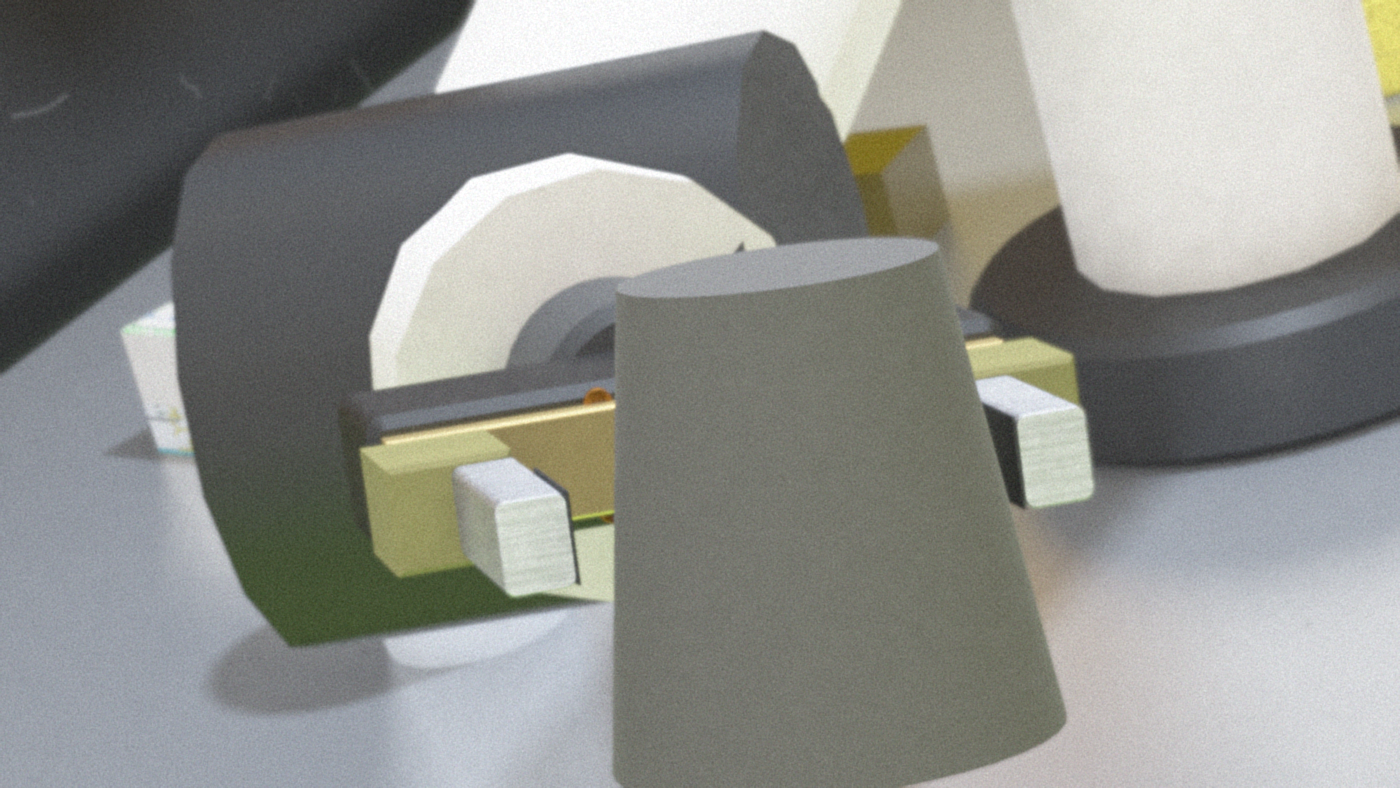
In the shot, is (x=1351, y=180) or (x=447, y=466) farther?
(x=1351, y=180)

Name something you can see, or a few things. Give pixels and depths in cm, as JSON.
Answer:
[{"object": "cup", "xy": [813, 530], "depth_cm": 81.2}]

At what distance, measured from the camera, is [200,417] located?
1031 mm

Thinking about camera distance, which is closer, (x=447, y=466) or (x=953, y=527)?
(x=953, y=527)

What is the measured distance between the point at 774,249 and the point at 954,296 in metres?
0.58

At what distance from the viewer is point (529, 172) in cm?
101.4

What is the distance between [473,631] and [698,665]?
18.10 inches

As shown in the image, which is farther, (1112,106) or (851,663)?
(1112,106)

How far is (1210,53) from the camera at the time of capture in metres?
1.26

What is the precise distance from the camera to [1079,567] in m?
1.24

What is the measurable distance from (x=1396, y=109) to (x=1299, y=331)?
0.24m

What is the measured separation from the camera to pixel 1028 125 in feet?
5.10

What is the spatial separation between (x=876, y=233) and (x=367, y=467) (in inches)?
22.81

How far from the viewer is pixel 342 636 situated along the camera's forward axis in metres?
1.06

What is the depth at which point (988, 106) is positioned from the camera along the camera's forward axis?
1581 millimetres

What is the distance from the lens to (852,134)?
4.904 ft

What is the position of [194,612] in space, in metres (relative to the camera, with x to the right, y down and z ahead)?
(-0.131, 0.057, 1.360)

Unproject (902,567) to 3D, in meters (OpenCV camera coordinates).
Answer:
(0.031, 0.027, 0.815)
